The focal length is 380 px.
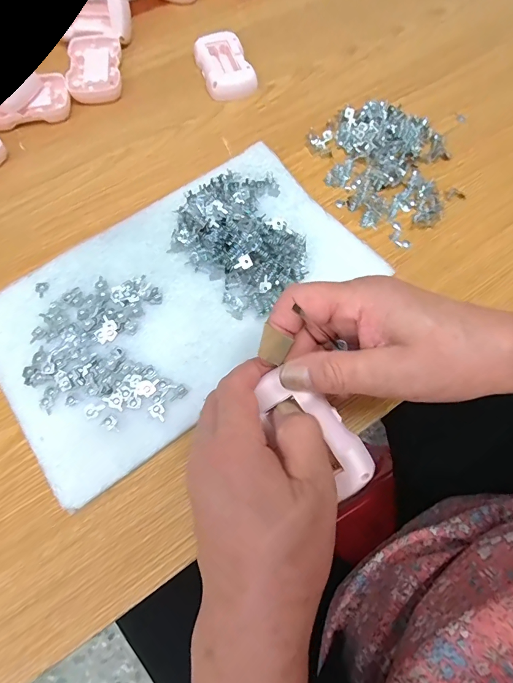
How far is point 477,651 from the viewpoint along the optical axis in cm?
20.9

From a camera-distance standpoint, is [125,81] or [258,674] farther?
[125,81]

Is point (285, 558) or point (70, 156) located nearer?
point (285, 558)

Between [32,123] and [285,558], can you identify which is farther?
[32,123]

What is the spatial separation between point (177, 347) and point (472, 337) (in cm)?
20.3

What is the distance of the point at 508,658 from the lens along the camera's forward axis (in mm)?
200

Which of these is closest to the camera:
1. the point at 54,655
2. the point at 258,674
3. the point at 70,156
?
the point at 258,674

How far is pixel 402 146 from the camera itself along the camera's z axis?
1.246 feet

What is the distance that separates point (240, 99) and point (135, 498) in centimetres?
40.5

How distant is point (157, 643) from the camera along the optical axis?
350mm

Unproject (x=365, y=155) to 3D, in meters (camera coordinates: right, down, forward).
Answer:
(0.108, -0.185, 0.375)

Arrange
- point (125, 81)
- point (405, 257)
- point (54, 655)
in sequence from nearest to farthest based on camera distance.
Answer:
1. point (54, 655)
2. point (405, 257)
3. point (125, 81)

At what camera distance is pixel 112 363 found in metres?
0.290

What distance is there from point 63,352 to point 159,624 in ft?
0.910

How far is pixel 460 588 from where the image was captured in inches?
10.02

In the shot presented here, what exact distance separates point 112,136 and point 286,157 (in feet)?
0.587

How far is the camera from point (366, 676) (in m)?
0.269

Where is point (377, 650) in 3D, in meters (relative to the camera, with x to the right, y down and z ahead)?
(0.087, 0.224, 0.274)

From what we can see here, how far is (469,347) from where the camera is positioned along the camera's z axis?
0.609 ft

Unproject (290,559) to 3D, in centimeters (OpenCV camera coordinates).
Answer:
(1.5, 9.9, 17.1)

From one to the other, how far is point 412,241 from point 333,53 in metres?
0.275

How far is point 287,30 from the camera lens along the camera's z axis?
465 mm

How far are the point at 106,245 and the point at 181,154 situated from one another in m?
0.130
